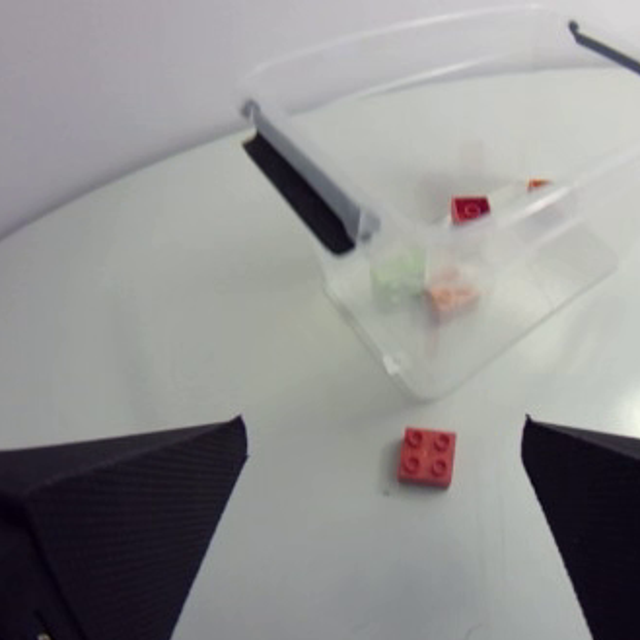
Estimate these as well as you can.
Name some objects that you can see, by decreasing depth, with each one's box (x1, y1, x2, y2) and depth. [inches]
1. red toy brick: [451, 196, 490, 224], 14.4 in
2. orange toy brick: [397, 428, 455, 488], 10.0 in

